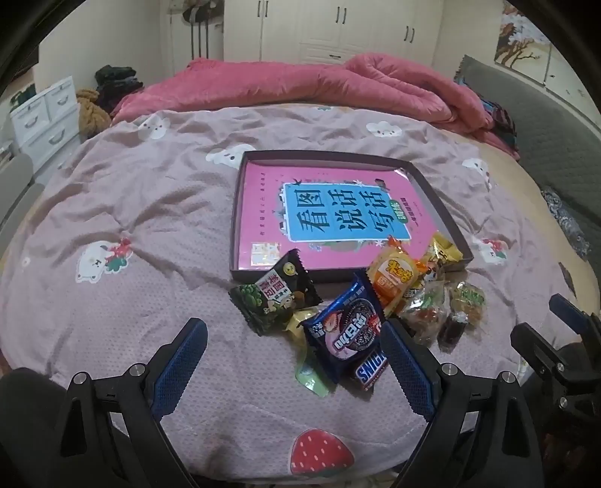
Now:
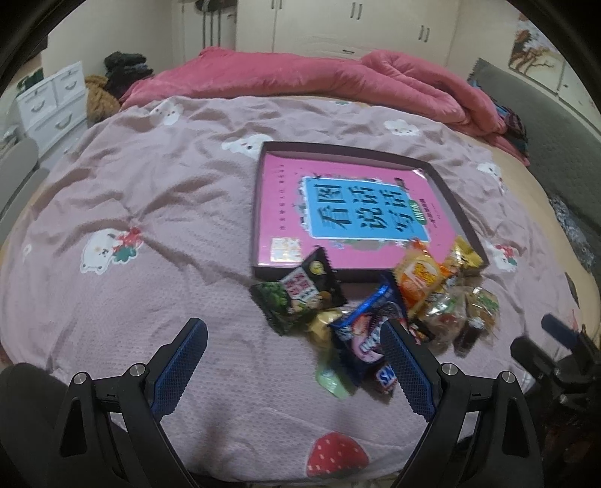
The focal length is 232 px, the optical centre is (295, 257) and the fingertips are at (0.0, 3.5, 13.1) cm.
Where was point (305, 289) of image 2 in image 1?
[278, 289]
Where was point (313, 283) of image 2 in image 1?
[286, 283]
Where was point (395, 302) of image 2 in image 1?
[367, 299]
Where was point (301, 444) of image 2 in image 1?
[283, 441]
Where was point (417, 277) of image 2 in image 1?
[391, 274]
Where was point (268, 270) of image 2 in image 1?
[246, 274]
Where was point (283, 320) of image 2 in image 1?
[261, 320]
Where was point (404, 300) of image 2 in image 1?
[379, 297]
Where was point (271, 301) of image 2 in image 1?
[248, 302]
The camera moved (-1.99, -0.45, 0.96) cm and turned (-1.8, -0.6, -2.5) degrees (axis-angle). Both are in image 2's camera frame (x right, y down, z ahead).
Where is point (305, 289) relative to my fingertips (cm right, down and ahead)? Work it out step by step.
In image 1: (278, 289)
Lens distortion: small
Without the rotation = (278, 289) rotated by (1.8, 0.6, 2.5) degrees = (279, 281)
Disparity in x = 279 - 305 = -26 px
Pixels from centre = 279 - 295 = -16 px
Depth = (focal length * move right - pixels from centre * move ahead) / disparity = (232 * (-1.99) - (-16) * 0.96) / (-26) = (-461.68 - (-15.36)) / (-26) = -446.32 / (-26) = 17.2 cm
Right of the camera = (x - centre x) * depth / focal length = (305 - 295) * 17.2 / 232 = 0.7 cm
Down from the camera = (y - centre y) * depth / focal length = (289 - 257) * 17.2 / 232 = 2.4 cm
From the fingertips = (right, down, depth) - fingertips = (0.7, 2.4, 17.2) - (0.0, 3.5, 13.1) = (0.7, -1.1, 4.1) cm
Is that point where the fingertips would close? no
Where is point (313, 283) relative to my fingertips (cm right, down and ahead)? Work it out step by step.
In image 1: (286, 283)
Lens distortion: small
Without the rotation = (286, 283) rotated by (1.8, 0.6, 2.5) degrees = (287, 275)
Disparity in x = 287 - 313 = -26 px
Pixels from centre = 287 - 295 = -8 px
Depth = (focal length * move right - pixels from centre * move ahead) / disparity = (232 * (-1.99) - (-8) * 0.96) / (-26) = (-461.68 - (-7.68)) / (-26) = -454 / (-26) = 17.5 cm
Right of the camera = (x - centre x) * depth / focal length = (313 - 295) * 17.5 / 232 = 1.4 cm
Down from the camera = (y - centre y) * depth / focal length = (283 - 257) * 17.5 / 232 = 2.0 cm
From the fingertips = (right, down, depth) - fingertips = (1.4, 2.0, 17.5) - (0.0, 3.5, 13.1) = (1.4, -1.5, 4.4) cm
Is that point where the fingertips would close? no
